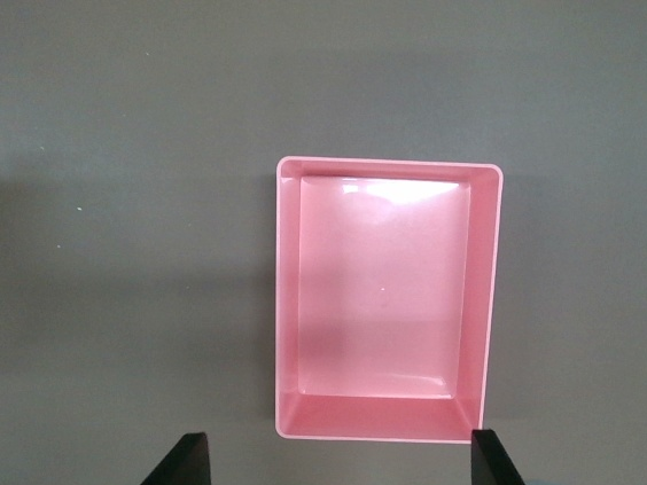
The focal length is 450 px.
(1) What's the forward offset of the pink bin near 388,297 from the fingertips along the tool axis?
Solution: The forward distance from the fingertips along the gripper's pointing direction to the pink bin near 388,297 is 16.9 inches.
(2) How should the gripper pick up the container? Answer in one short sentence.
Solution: Grip it gently by one of its side walls and keep it level.
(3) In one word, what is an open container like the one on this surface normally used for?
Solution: Storage
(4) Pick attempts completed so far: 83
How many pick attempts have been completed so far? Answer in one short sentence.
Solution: So far, 83 pick attempts have been completed.
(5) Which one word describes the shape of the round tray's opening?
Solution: Rectangular
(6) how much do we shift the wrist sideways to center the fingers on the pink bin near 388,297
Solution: The horizontal offset in the image from the tool tip to the pink bin near 388,297 is 1.6 inches to the right.
